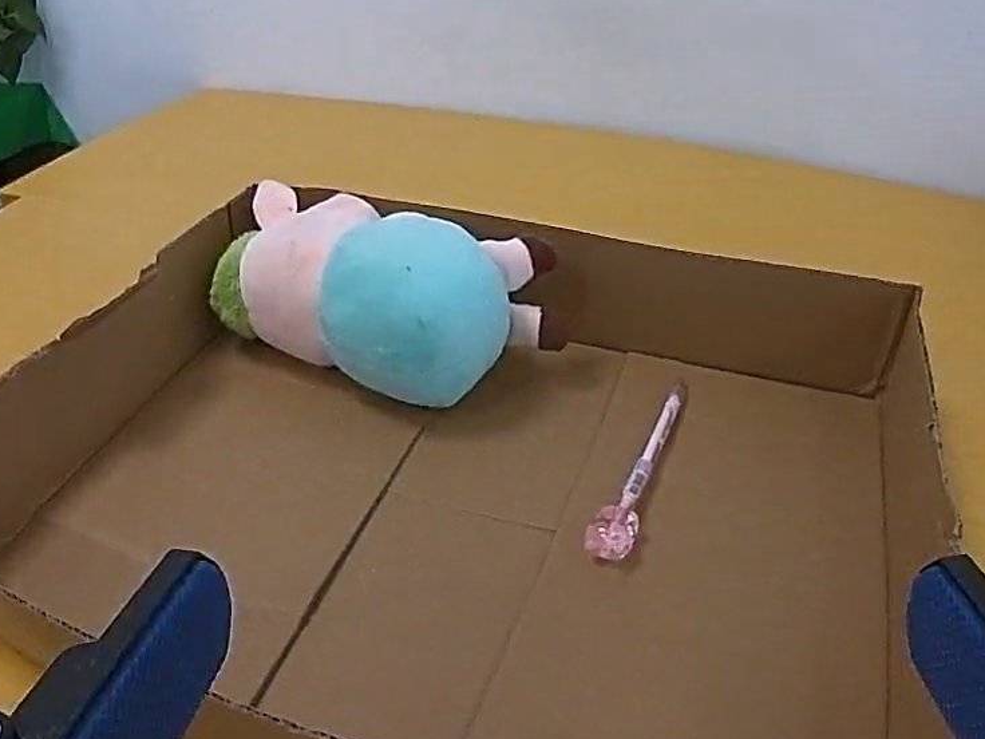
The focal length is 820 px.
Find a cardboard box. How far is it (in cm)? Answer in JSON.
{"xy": [709, 715], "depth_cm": 31.0}
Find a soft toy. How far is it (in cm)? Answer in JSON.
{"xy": [396, 304], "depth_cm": 42.4}
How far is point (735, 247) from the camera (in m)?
0.72
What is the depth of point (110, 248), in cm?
63.0
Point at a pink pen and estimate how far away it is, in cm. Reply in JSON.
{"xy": [613, 533], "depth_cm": 38.0}
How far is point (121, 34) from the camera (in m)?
1.06
